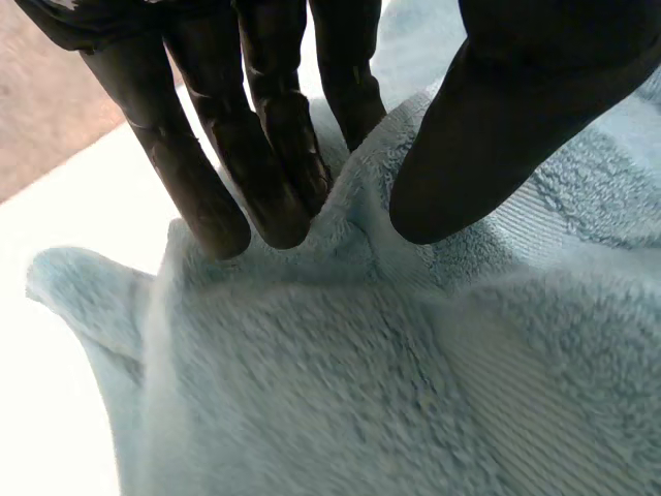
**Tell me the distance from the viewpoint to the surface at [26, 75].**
around 486 mm

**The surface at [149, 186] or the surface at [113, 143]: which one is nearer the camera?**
the surface at [149, 186]

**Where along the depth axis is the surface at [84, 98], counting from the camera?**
around 526 mm

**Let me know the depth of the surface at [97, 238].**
around 373 mm

